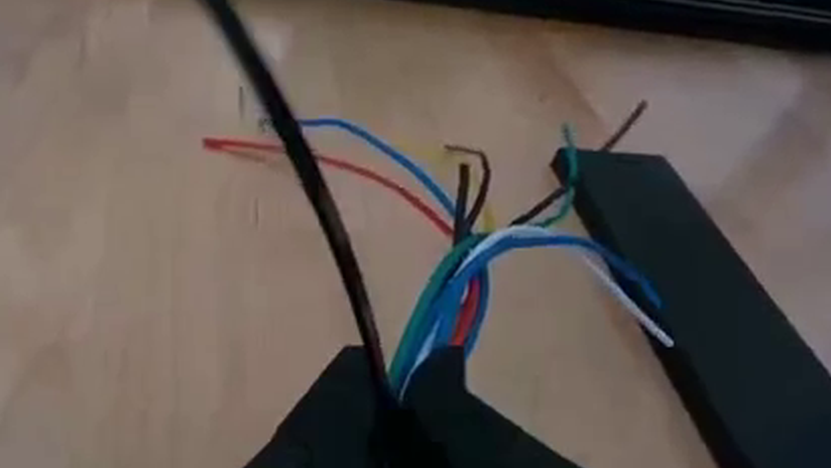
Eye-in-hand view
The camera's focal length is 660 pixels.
Identify whether the black bar near column 805, row 458 is left or right of the gripper in the image. Right.
How far does the hand need to go straight ahead to be even with the black bar near column 805, row 458? 5.8cm.
